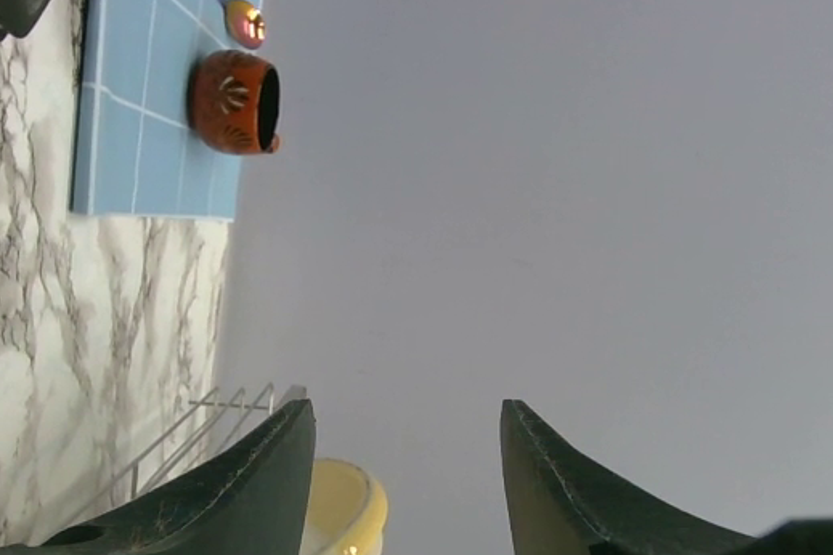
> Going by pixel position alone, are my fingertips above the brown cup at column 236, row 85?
nope
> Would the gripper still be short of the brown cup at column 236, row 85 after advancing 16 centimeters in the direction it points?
yep
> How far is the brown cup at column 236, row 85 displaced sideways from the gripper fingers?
left 14.2 centimeters
